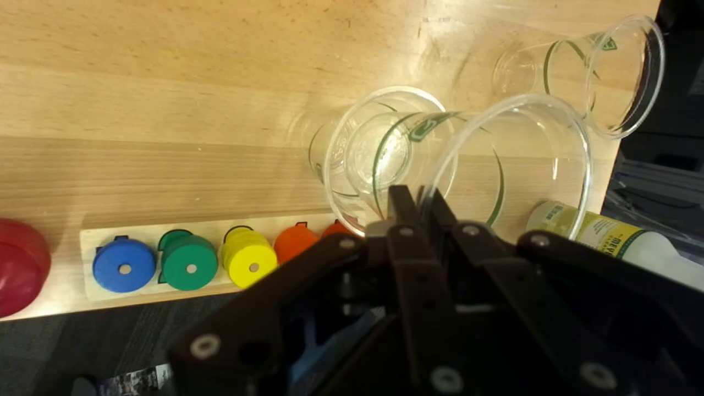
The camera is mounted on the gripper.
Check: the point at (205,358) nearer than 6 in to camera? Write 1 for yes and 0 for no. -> 1
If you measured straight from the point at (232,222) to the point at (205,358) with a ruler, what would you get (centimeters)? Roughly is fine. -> approximately 24 cm
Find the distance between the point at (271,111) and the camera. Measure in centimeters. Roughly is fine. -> approximately 31 cm
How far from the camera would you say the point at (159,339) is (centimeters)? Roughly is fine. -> approximately 124 cm
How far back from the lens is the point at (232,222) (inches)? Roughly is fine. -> approximately 12 in
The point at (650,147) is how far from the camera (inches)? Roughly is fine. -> approximately 61 in
